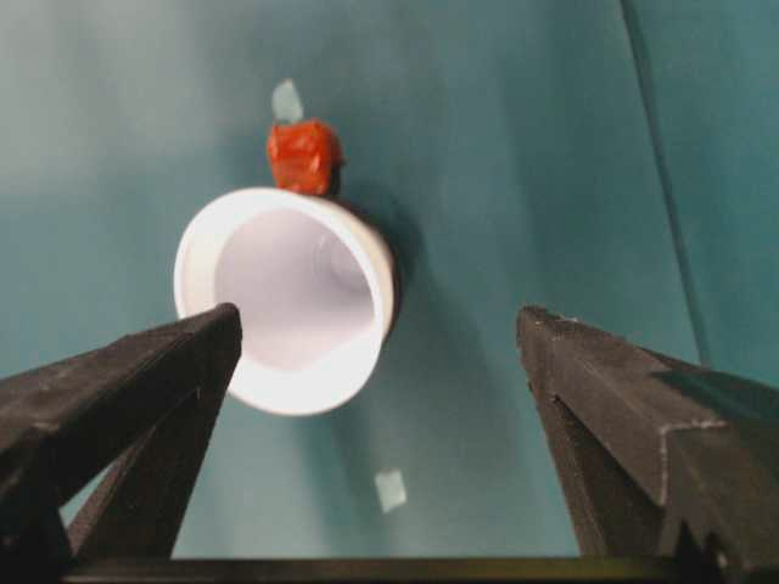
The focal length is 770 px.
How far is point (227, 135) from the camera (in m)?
0.340
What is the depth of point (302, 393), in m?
0.280
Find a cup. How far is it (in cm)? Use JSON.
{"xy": [304, 268], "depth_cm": 32.3}
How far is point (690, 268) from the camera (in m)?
0.339
